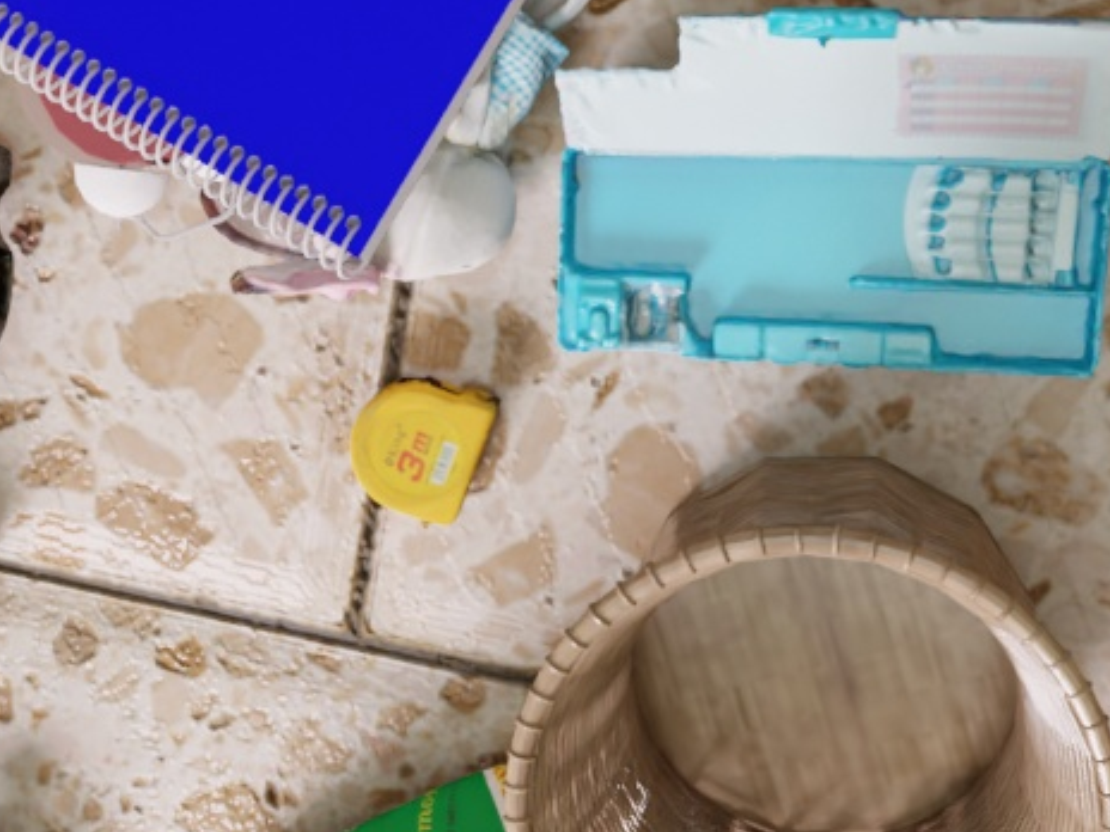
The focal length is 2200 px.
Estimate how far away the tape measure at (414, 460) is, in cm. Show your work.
Opposite edges: (440, 380), (389, 509)
Physical size ≈ 6.3 cm
Size in pixels = √((440 − 389)² + (509 − 380)²) = 139 px
Distance from the camera = focal length × physical size ÷ size in pixels = 2200 × 6.3 ÷ 139 = 99.7 cm
